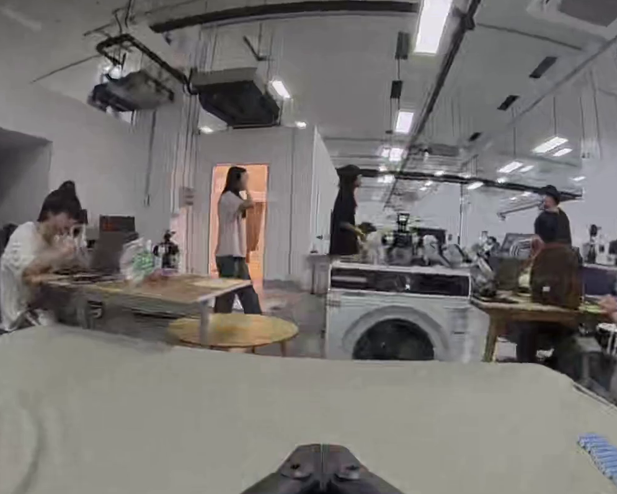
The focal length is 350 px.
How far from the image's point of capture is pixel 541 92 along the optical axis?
6.431 m

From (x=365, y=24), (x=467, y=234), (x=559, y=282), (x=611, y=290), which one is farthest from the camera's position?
(x=467, y=234)

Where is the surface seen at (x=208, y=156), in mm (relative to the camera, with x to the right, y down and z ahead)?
(-1908, -1762, 6527)

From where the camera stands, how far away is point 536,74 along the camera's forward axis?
6348 mm

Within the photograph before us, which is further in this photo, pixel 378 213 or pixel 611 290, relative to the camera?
pixel 378 213

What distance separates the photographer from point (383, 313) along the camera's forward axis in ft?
4.472

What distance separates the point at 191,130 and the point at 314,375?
20.932ft

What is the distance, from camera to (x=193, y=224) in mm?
6497

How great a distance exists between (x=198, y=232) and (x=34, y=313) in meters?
5.142

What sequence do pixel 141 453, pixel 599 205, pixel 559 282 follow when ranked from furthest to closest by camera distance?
1. pixel 599 205
2. pixel 559 282
3. pixel 141 453

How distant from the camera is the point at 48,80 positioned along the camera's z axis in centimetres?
515.9

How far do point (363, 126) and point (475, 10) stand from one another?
495.0cm

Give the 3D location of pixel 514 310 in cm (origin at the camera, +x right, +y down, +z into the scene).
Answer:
(82.4, 23.4, 123.3)

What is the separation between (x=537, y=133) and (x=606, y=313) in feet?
23.442

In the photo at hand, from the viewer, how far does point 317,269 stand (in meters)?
6.346

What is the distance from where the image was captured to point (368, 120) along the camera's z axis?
793.9 centimetres

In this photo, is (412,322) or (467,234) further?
(467,234)

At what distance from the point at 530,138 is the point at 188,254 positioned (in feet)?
25.157

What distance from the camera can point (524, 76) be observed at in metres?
6.518

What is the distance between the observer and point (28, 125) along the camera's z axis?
363.5 centimetres

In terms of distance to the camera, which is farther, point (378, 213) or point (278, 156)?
point (378, 213)

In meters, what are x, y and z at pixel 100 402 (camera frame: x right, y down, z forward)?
(-0.462, 0.325, 0.635)

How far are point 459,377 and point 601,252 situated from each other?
15.530 ft
